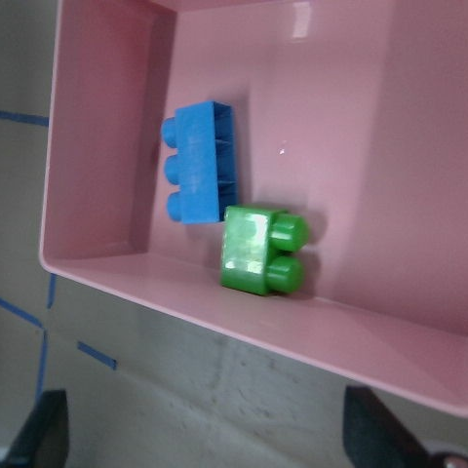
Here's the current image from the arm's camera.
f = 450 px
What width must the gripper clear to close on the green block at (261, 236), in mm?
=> 51 mm
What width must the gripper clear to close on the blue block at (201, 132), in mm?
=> 59 mm
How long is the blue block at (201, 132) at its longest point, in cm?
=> 9.3 cm
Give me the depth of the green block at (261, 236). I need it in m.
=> 0.331 m
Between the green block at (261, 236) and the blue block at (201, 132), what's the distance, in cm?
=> 9.4 cm
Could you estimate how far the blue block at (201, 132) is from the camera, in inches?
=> 13.9 in
